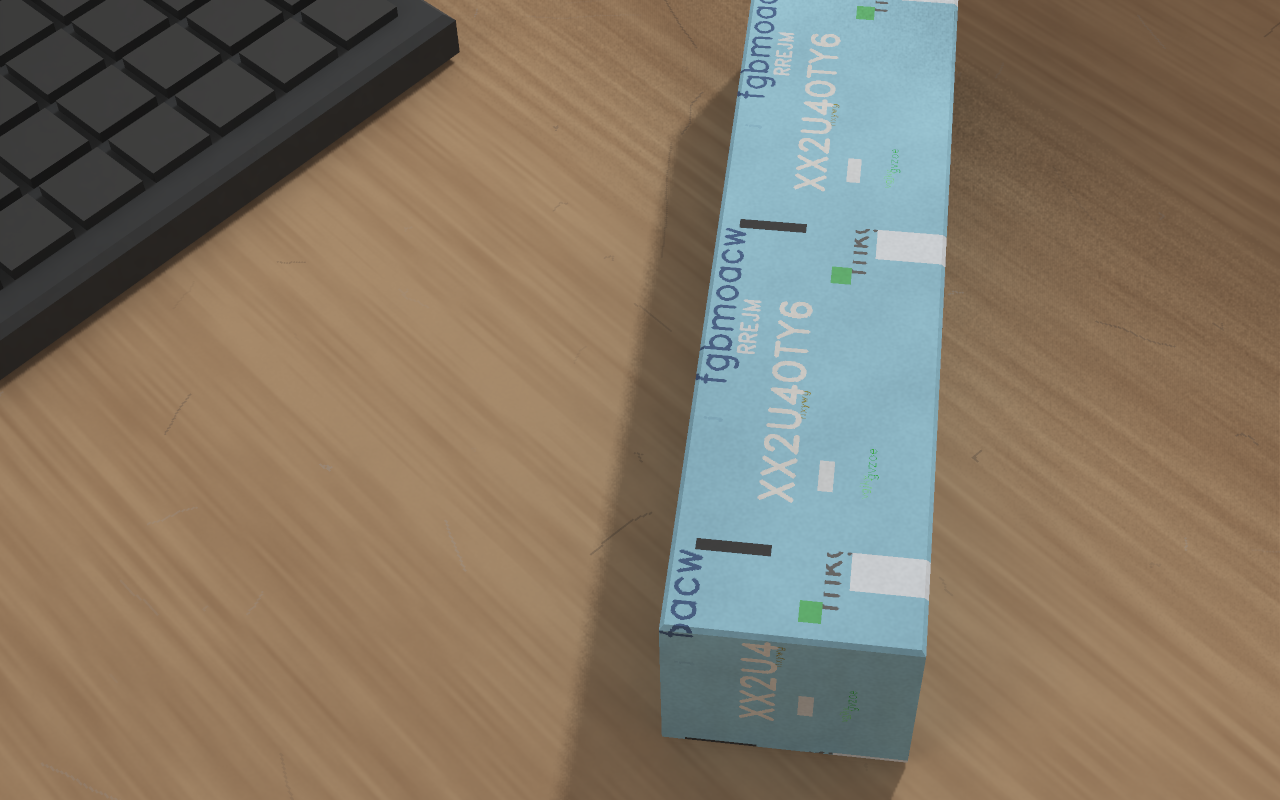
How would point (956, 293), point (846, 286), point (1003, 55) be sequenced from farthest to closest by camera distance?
point (1003, 55) → point (956, 293) → point (846, 286)

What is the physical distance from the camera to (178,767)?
0.360 m

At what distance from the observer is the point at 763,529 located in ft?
1.125

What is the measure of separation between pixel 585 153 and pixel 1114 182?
12.1 centimetres

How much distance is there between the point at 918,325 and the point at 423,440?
0.345 feet

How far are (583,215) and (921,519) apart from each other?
0.437ft

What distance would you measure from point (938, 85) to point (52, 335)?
195 mm

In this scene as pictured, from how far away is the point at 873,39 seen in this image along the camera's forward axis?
421 millimetres

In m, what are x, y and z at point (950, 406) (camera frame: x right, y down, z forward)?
(0.064, 0.001, 0.408)

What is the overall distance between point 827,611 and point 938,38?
0.481 ft

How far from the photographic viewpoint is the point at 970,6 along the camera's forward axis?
1.589 feet

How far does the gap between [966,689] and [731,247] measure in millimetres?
96

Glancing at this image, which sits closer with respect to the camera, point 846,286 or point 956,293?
point 846,286

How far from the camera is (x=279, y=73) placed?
1.476 feet

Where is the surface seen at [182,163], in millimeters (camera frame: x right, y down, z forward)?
(-101, -52, 436)

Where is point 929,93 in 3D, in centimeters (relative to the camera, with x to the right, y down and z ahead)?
(6.0, -6.4, 41.0)

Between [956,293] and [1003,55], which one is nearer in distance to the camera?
[956,293]

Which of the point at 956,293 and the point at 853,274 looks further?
the point at 956,293

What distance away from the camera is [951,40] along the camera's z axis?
0.420 m

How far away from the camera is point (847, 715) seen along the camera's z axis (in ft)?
1.135

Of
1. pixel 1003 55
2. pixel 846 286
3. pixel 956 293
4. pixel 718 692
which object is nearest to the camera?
pixel 718 692

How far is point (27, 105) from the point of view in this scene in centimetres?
44.5

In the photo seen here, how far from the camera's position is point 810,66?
16.37 inches
